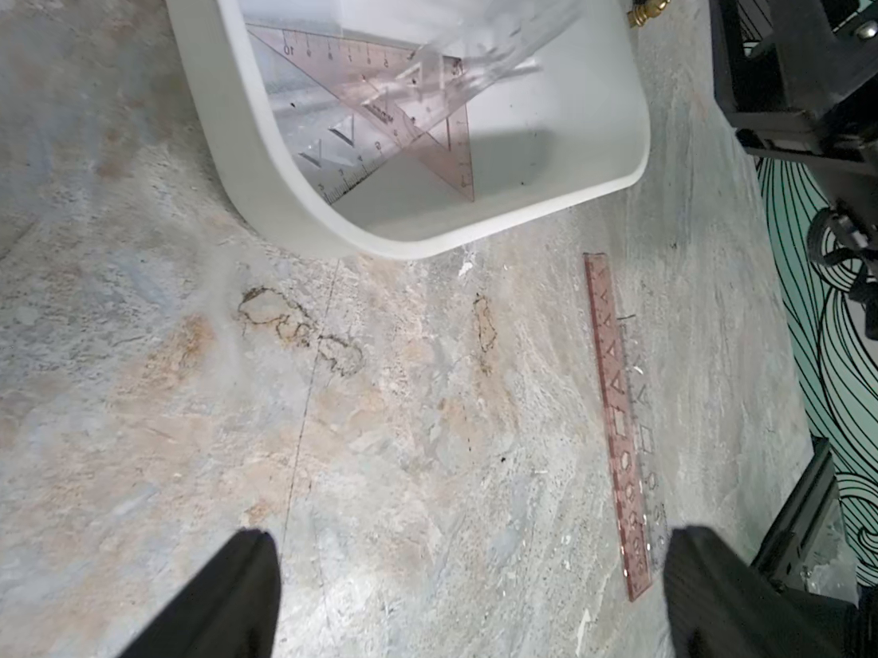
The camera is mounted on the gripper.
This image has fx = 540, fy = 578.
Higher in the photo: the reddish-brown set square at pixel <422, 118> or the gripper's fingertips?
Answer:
the reddish-brown set square at pixel <422, 118>
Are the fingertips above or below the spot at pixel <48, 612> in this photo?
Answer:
above
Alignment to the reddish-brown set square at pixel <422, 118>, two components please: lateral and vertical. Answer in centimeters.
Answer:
left by 2.6 / up by 2.0
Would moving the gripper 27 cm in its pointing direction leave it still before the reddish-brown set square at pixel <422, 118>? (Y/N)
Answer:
N
